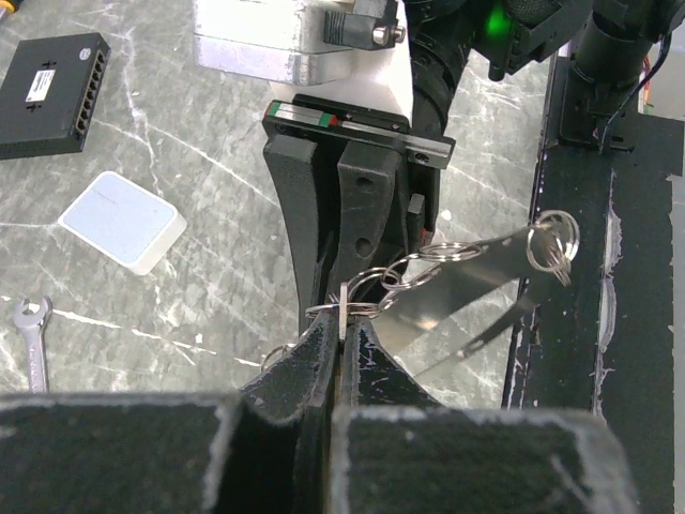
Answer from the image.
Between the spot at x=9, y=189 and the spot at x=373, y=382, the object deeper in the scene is the spot at x=9, y=189.
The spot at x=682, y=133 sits forty-two centimetres from the camera.
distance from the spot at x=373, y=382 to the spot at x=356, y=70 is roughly twelve centimetres
